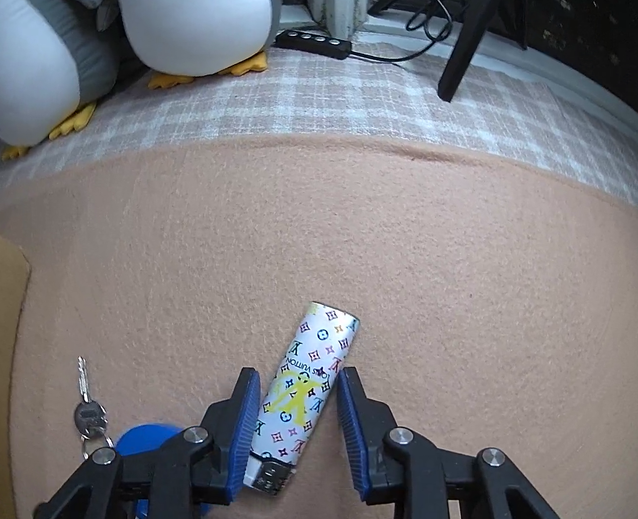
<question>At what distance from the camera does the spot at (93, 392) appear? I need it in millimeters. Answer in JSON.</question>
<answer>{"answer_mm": 115}</answer>
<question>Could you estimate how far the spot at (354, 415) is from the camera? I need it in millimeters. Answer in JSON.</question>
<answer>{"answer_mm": 86}</answer>
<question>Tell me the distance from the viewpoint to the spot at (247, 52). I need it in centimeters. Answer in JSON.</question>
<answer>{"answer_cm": 20.0}</answer>
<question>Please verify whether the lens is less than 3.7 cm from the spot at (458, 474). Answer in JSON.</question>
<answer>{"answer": false}</answer>
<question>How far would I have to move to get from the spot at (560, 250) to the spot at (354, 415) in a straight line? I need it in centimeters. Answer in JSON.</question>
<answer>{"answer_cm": 16.4}</answer>
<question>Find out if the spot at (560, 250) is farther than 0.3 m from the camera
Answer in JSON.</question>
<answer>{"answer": false}</answer>
